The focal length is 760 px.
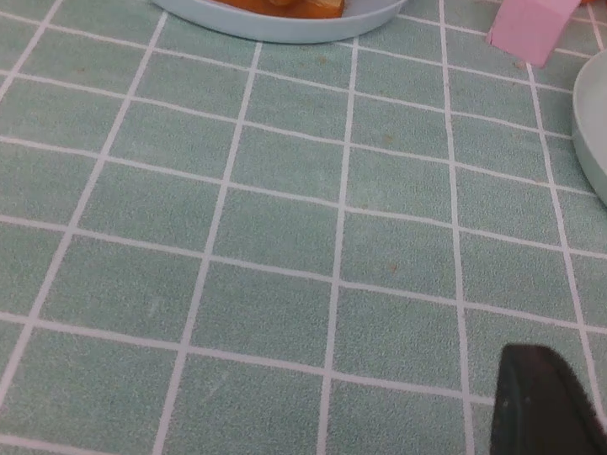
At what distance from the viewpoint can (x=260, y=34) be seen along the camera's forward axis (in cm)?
37.5

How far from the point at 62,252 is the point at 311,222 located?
0.095 metres

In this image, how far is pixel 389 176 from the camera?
13.14 inches

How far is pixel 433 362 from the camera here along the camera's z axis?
26.8 cm

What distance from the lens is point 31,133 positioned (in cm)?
30.9

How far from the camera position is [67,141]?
1.015 ft

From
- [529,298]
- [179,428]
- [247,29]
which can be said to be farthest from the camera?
[247,29]

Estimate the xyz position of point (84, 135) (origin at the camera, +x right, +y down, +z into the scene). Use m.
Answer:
(-0.089, -0.038, 0.314)

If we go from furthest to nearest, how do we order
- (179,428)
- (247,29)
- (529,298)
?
1. (247,29)
2. (529,298)
3. (179,428)

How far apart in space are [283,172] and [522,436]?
238 mm

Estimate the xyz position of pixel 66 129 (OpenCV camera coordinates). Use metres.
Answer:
(-0.097, -0.041, 0.315)

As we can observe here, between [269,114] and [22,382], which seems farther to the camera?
[269,114]

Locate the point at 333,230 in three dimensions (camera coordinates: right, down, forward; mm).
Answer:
(12, 1, 304)

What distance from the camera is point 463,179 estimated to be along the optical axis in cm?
34.1

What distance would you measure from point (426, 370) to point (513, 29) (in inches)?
8.57

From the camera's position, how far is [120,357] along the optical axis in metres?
0.246

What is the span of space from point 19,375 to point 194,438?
0.057 metres

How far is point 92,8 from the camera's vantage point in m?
0.376

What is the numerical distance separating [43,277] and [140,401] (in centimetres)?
5.9

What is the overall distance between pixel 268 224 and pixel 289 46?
5.01 inches

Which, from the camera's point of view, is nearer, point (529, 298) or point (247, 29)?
point (529, 298)

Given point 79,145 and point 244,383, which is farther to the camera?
point 79,145

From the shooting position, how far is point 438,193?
332mm
